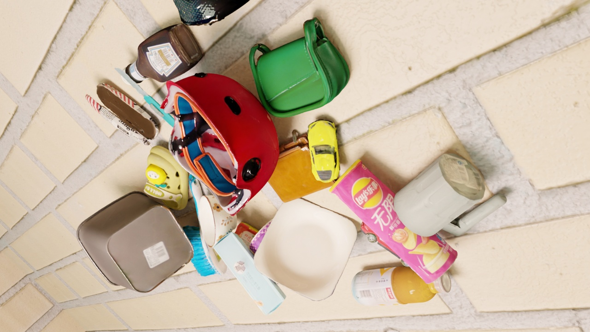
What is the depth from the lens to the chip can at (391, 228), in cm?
66.9
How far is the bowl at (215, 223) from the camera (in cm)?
92.8
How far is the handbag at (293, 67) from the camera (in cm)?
61.6
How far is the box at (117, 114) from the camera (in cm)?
88.7
